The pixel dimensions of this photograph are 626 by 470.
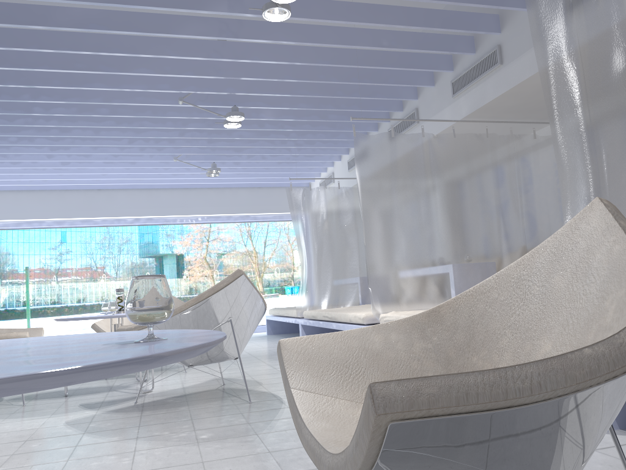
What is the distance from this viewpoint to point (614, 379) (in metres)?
0.71

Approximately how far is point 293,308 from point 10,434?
531 cm

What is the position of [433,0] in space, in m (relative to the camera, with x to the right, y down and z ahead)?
(0.80, -1.55, 3.59)

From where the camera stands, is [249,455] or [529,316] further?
[249,455]

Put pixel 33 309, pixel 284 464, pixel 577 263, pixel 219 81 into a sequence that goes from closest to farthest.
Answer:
pixel 577 263 < pixel 284 464 < pixel 219 81 < pixel 33 309

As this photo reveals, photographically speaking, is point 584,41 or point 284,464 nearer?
point 284,464

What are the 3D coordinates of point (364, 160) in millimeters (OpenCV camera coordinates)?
(410, -597, 4354)

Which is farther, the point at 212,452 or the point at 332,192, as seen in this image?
the point at 332,192

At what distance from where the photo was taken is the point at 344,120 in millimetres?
5988

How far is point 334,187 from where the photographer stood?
6657 mm

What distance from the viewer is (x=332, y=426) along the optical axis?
1.16 meters

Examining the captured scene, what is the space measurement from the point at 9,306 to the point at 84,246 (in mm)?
1611

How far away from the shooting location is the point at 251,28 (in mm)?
3969

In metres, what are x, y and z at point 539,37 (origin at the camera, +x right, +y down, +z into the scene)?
(0.95, -0.83, 2.27)

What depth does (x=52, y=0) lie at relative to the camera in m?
3.29

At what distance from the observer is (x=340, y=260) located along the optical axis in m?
6.55

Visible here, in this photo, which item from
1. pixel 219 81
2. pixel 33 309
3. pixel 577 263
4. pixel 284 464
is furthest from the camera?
pixel 33 309

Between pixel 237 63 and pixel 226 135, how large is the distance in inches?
69.1

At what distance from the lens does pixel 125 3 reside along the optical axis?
3390mm

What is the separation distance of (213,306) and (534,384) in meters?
2.58

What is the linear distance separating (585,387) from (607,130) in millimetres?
1933

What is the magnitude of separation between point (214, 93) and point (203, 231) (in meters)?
5.70

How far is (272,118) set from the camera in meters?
5.77
